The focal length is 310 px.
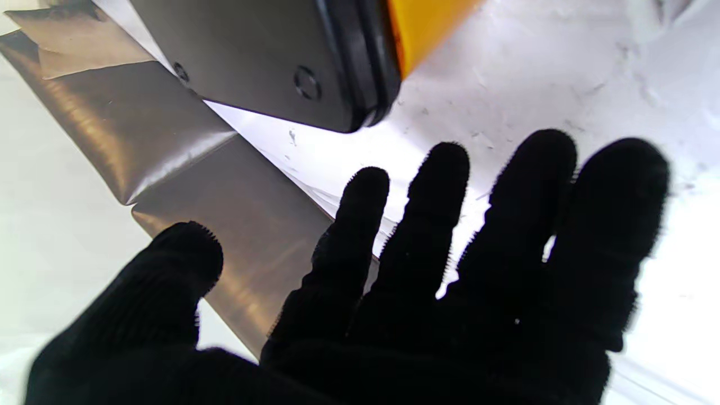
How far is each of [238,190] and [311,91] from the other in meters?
0.37

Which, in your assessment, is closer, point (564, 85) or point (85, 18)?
point (564, 85)

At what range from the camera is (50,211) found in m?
0.38

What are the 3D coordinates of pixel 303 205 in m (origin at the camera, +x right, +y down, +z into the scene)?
(-0.076, -0.004, 0.441)

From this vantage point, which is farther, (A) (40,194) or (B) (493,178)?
(A) (40,194)

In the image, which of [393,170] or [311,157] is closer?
[393,170]

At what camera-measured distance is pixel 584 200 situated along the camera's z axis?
8.6cm

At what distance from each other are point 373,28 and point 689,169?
128mm

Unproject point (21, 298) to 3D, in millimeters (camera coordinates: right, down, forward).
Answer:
(-371, 100, 333)

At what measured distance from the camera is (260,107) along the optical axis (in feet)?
0.45

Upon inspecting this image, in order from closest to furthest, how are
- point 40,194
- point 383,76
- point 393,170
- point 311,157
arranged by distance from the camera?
point 383,76 < point 393,170 < point 311,157 < point 40,194

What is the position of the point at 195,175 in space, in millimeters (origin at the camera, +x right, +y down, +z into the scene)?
(-230, -47, 436)

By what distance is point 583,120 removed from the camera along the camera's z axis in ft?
0.42

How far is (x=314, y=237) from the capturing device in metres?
0.42

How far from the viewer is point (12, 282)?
33.7cm

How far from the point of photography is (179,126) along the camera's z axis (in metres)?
0.47

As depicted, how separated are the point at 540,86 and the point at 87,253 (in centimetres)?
48.0

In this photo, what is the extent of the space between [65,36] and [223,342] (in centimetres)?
57.2

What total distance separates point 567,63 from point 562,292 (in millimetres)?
90

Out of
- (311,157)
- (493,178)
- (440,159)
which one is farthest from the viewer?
(311,157)

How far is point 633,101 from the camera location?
11.1 centimetres

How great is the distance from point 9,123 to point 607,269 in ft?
2.16

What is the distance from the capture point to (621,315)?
78mm
